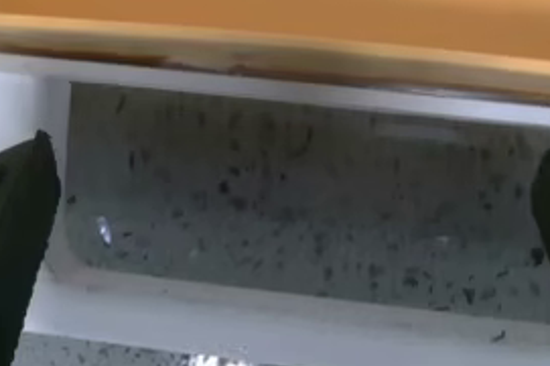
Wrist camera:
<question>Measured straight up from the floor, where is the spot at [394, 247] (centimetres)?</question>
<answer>Its height is 0.0 centimeters.</answer>
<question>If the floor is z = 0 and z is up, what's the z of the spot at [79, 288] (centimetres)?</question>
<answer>Its height is 3.0 centimeters.</answer>
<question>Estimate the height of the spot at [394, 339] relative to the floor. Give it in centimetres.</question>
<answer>Its height is 3.2 centimeters.</answer>
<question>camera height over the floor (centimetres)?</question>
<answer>The camera is at 15.9 centimeters.</answer>
